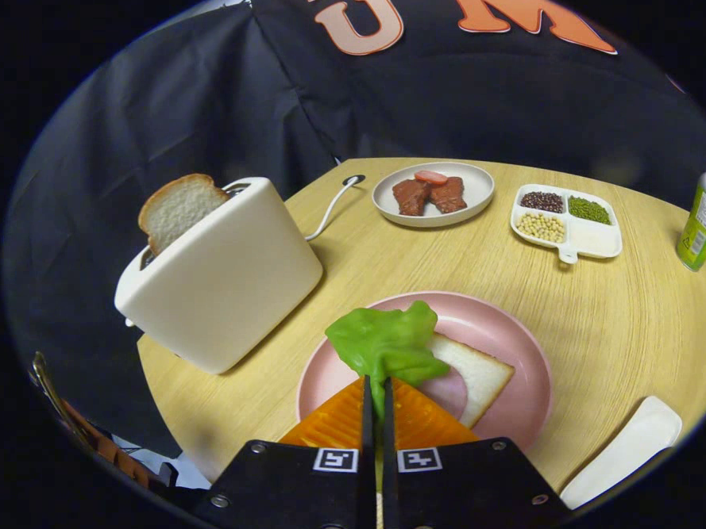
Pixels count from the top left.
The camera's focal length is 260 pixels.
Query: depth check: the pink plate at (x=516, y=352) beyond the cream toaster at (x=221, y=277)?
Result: No
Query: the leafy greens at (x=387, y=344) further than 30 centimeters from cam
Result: No
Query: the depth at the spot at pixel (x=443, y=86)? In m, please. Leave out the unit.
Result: 0.494
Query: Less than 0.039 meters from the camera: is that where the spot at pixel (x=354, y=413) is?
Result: No
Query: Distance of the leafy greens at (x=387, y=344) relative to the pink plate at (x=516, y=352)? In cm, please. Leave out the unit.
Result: 12.0
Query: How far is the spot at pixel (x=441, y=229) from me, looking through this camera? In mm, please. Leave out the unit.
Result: 350
